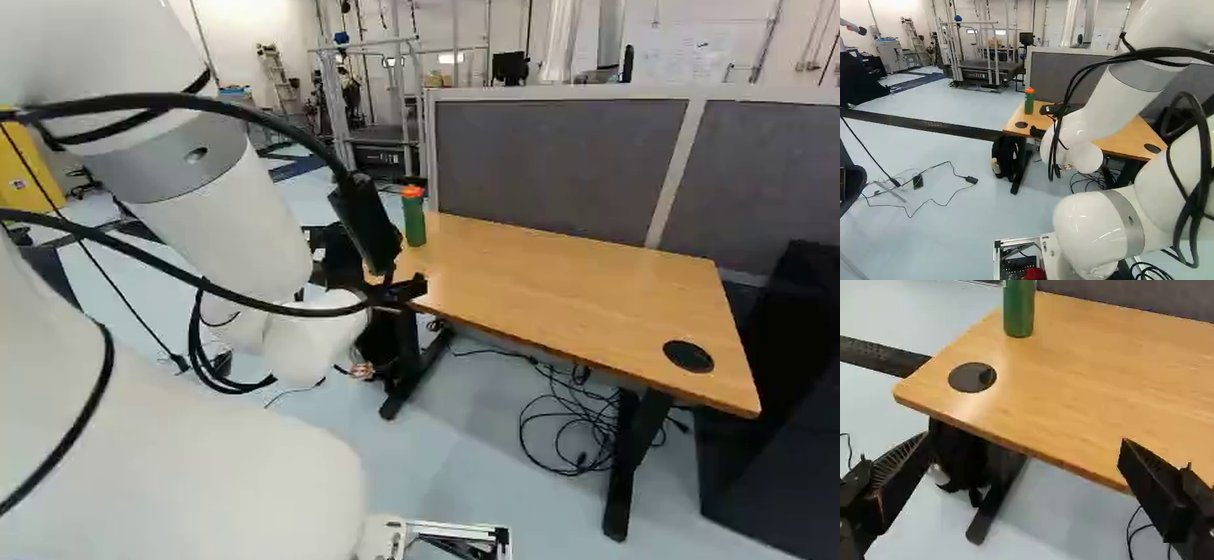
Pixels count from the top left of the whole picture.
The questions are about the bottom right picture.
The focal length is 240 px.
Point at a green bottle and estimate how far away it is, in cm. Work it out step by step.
Pixel: (1021, 295)
Edge pixels: (1003, 282), (1035, 282)
Span in pixels = 1035 - 1003 = 32 px
Physical span: about 6.9 cm
Depth = focal length * physical span / span in pixels = 240 * 6.9 / 32 = 51.8 cm
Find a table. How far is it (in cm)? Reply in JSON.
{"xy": [1125, 378], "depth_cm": 49.2}
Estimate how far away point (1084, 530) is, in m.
0.914
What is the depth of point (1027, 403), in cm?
43.3
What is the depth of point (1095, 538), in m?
0.893
